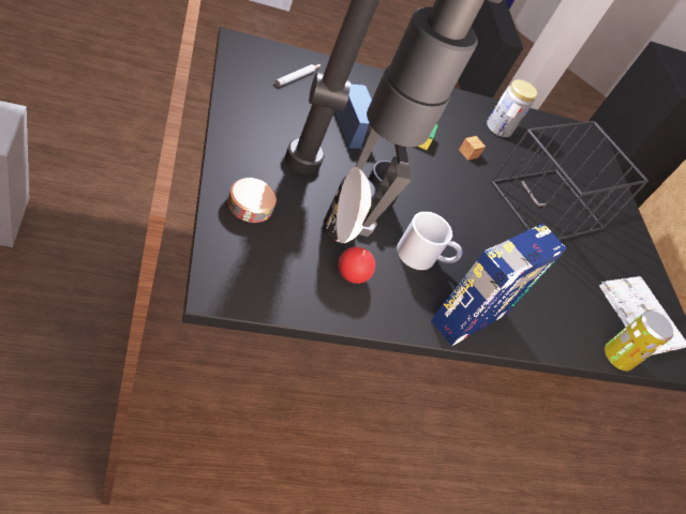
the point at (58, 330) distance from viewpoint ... 6.3 ft
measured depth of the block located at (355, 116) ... 4.6 ft
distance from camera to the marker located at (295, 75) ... 5.0 ft
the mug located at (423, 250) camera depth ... 4.1 ft
